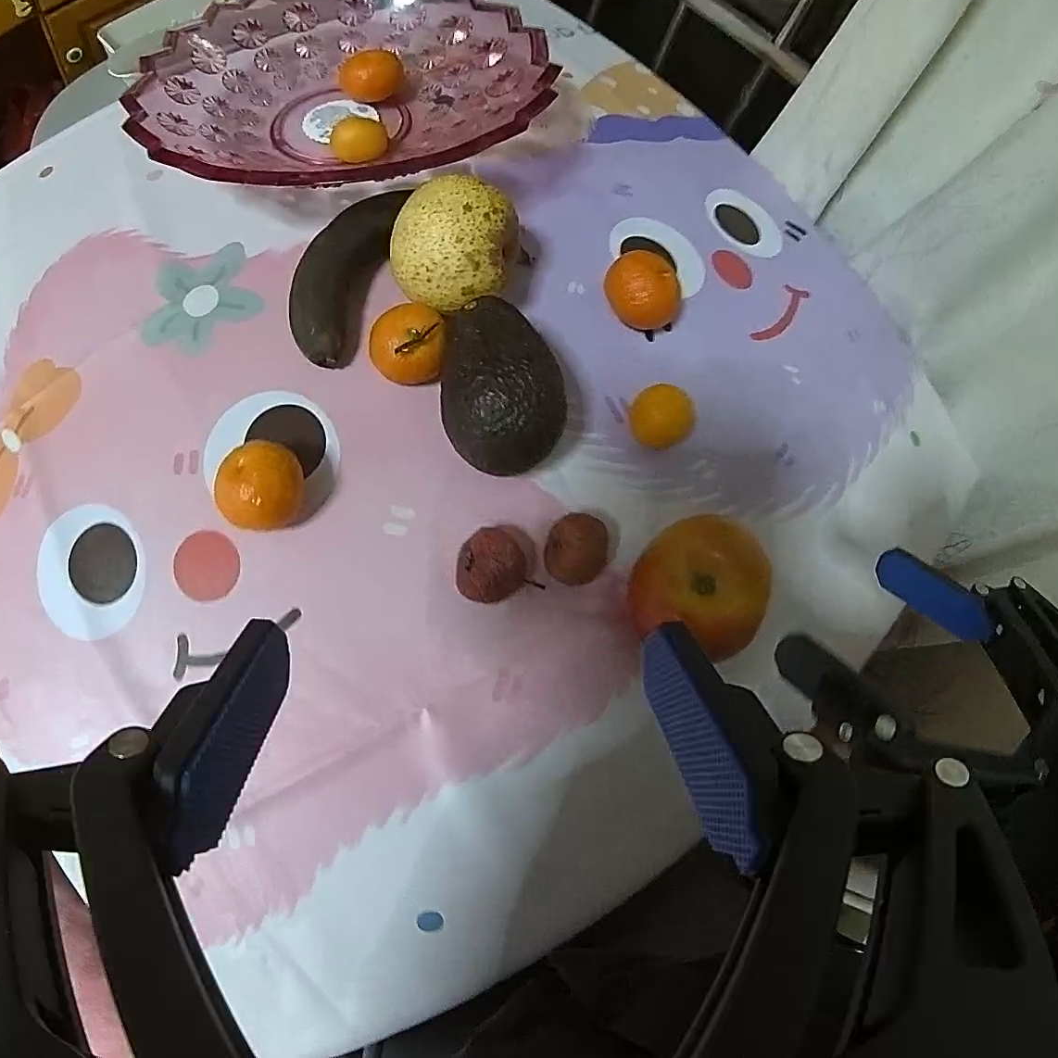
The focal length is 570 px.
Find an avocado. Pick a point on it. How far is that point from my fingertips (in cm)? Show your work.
Where the fingertips would meet: pixel (458, 632), depth ≈ 13.1 cm
Avocado: pixel (502, 387), depth ≈ 23.4 cm
Ahead = object depth - fingertip depth = 23.4 - 13.1 = 10.3 cm
Right of the fingertips ≈ 1.8 cm
Down from the fingertips ≈ -7.4 cm
Straight-line distance = √(ahead² + right² + down²) = √(10.3² + 1.8² + (-7.4)²) = 12.8 cm
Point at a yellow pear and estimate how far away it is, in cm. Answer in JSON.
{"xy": [456, 241], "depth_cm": 24.2}
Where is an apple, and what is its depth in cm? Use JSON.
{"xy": [699, 586], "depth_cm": 22.2}
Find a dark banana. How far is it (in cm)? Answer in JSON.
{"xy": [329, 290], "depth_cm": 26.9}
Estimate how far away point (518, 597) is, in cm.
26.0
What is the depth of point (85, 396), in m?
0.262
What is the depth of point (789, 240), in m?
0.358
